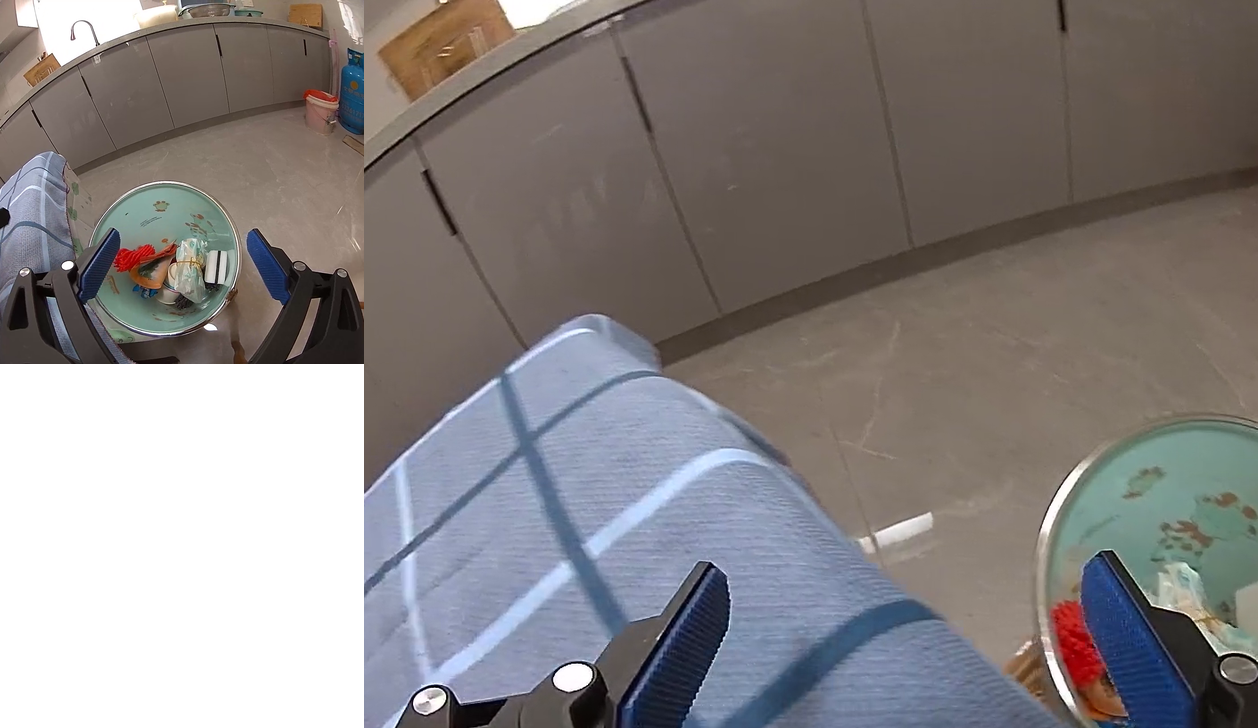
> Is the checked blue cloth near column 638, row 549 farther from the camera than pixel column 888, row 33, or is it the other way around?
Pixel column 888, row 33.
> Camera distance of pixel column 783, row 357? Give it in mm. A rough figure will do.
1124 millimetres.
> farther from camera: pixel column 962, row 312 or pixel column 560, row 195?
Pixel column 962, row 312.
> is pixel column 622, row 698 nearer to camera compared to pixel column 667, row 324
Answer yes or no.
Yes.
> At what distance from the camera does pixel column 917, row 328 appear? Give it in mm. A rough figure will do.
1076 millimetres.
